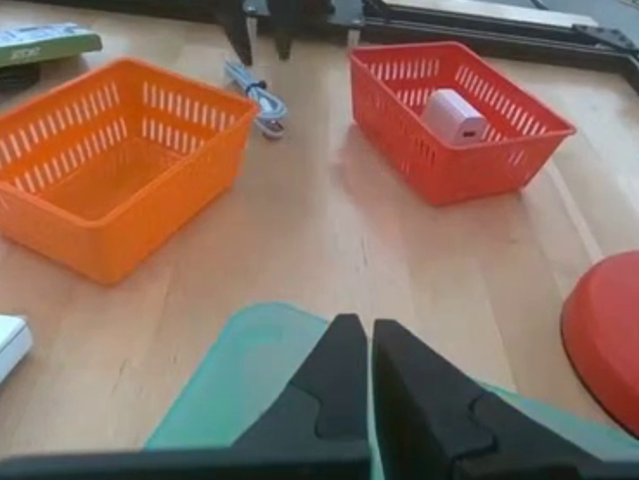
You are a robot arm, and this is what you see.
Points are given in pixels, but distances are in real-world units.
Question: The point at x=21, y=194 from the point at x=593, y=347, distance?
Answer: Somewhere around 11.8 inches.

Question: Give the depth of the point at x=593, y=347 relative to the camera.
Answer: Maybe 11.6 inches.

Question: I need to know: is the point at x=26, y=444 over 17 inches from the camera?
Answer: No

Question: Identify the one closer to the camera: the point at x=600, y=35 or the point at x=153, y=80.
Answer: The point at x=153, y=80 is closer.

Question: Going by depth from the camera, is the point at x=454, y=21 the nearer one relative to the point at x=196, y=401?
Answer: No

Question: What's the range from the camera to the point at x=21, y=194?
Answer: Somewhere near 10.7 inches.

